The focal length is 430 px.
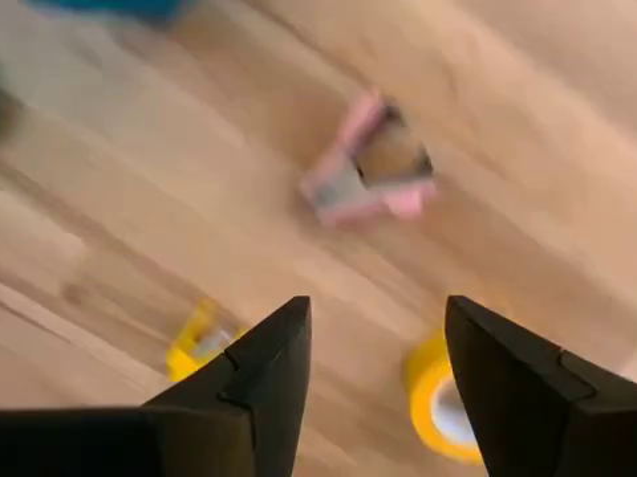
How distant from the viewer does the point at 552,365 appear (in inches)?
2.64

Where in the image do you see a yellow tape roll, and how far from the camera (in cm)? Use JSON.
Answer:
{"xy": [441, 396], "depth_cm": 21.4}

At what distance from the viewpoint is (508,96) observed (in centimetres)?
18.0

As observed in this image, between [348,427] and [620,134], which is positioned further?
[348,427]

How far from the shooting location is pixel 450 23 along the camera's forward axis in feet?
0.57

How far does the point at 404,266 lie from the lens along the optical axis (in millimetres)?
204

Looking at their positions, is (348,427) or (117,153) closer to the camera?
(117,153)

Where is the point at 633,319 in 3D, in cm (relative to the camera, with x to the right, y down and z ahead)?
(15.6, 4.0, 20.1)

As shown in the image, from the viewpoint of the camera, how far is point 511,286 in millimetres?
202

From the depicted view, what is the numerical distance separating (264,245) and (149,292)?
6.4cm

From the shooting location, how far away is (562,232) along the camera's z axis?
19.3 centimetres

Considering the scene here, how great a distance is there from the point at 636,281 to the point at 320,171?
16.0 centimetres

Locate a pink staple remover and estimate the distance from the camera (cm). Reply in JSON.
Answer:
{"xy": [347, 190], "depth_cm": 19.7}

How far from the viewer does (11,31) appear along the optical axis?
19.1 centimetres

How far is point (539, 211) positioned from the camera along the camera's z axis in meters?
0.19

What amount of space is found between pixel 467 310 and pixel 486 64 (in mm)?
129

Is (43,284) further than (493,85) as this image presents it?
Yes

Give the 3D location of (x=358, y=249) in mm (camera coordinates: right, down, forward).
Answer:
(20, 5, 204)

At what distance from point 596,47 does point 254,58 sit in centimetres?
14.4

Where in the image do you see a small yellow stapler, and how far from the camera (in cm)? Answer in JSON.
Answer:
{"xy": [198, 347], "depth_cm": 22.3}
